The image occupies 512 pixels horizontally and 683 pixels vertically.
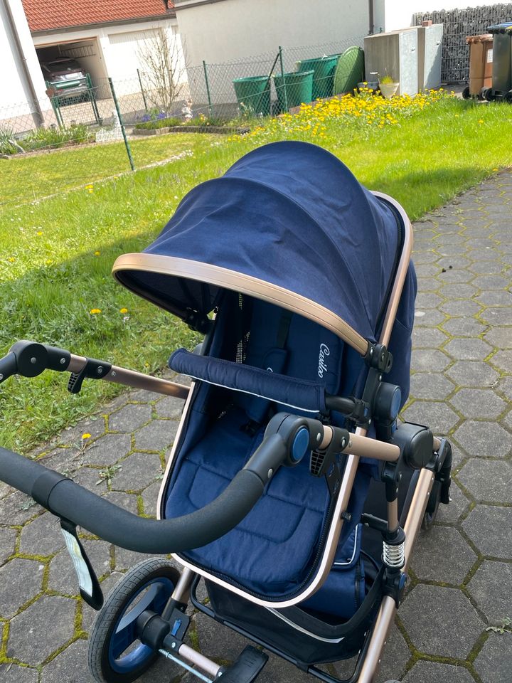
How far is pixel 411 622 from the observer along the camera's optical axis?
90.8 inches

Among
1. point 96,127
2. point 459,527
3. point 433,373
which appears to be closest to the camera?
point 459,527

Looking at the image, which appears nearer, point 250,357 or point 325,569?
point 325,569

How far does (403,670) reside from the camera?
2.14 m

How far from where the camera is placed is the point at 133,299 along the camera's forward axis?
4.91 metres

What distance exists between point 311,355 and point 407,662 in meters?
1.19

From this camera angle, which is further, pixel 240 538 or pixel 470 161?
pixel 470 161

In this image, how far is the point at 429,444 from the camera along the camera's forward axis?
197 cm

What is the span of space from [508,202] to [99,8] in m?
21.7

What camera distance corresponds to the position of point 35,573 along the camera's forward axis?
2.69 meters

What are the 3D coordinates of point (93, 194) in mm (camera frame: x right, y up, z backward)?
(-2278, 2059, -8180)

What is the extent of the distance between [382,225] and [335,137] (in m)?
8.00

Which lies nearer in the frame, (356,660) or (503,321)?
(356,660)

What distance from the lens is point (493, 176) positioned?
24.5ft

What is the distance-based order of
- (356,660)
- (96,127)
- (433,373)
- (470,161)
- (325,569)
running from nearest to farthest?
1. (325,569)
2. (356,660)
3. (433,373)
4. (470,161)
5. (96,127)

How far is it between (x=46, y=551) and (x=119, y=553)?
370 millimetres

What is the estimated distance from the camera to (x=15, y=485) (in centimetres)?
122

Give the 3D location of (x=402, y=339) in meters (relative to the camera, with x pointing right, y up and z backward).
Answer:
(0.54, 0.01, -2.15)

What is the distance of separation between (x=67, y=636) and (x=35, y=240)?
16.7 ft

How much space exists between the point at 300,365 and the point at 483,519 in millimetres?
1237

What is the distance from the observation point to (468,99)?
11.7 metres

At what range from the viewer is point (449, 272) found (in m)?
5.10

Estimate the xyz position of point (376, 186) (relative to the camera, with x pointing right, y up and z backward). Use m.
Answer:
(1.46, 1.88, -7.04)
